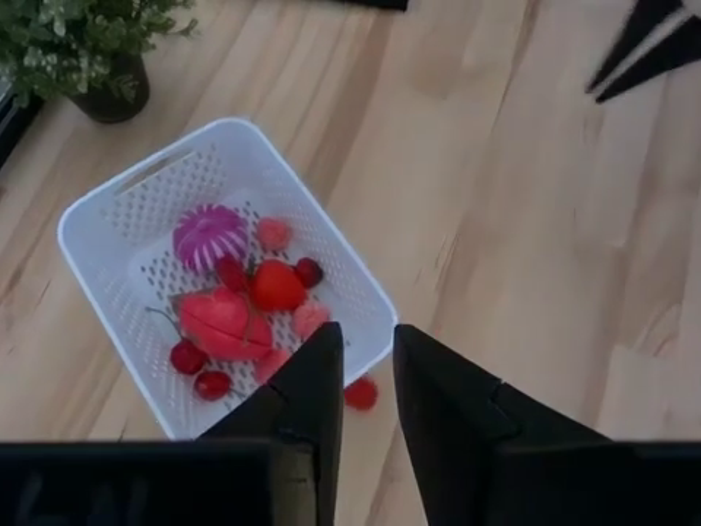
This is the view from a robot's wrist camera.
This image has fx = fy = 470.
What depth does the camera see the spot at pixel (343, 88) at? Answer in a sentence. The distance from the camera to the spot at pixel (343, 88) is 17.1 inches.
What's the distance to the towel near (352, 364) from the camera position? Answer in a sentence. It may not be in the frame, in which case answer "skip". skip
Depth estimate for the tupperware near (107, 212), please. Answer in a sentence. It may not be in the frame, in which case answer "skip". Seen from the camera, the tupperware near (107, 212) lies at a depth of 12.3 inches.
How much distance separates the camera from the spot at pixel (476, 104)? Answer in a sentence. From where the picture was taken, the spot at pixel (476, 104) is about 17.2 inches away.
